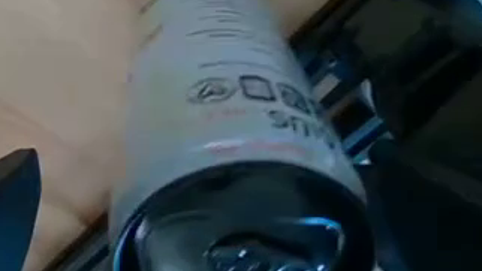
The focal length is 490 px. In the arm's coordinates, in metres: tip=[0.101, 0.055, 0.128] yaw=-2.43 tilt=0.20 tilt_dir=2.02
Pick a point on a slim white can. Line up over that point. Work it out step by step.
Slim white can: at (237, 178)
Spot straight below the gripper: (221, 173)
Gap right in the picture ≈ 0.001 m
Gap up in the picture ≈ 0.011 m
Picture right, in the arm's axes = (cos(yaw), sin(yaw)) = (cos(-2.43), sin(-2.43)) = (-0.757, -0.653)
Picture up, in the arm's axes = (-sin(yaw), cos(yaw)) = (0.653, -0.757)
Move = gap right * picture right + gap up * picture up = 0.001 * (-0.757, -0.653) + 0.011 * (0.653, -0.757) = (0.006, -0.009) m
Goal = tip + move = (0.101, 0.055) + (0.006, -0.009) = (0.107, 0.046) m
Distance to move = sqrt(0.006^2 + (-0.009)^2) = 0.011 m
Lined up before moving (within 0.02 m)? 0.011 < 0.02, so yes
